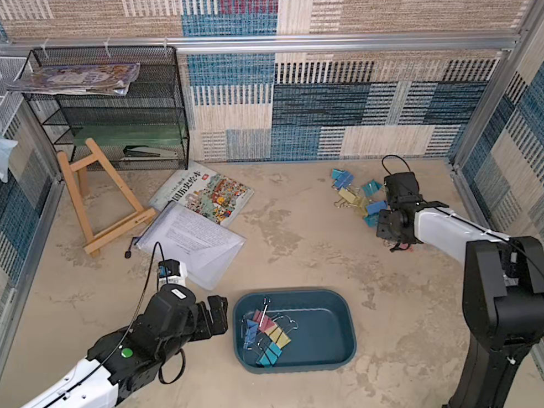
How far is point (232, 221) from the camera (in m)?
1.096
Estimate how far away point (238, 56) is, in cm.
100.4
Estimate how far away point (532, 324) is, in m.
0.533
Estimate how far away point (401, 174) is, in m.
0.827
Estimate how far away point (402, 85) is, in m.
1.080
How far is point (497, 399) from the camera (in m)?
0.606
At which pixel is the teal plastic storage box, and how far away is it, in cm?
(328, 344), 89.3 cm
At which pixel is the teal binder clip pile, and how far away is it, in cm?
(372, 186), 110.6 cm
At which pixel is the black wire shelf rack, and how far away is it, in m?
(148, 120), 1.139 m
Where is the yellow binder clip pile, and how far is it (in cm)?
(347, 198), 113.3 cm
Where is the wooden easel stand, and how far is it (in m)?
(142, 215), 1.050 m
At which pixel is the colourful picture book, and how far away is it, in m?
(219, 197), 1.139 m
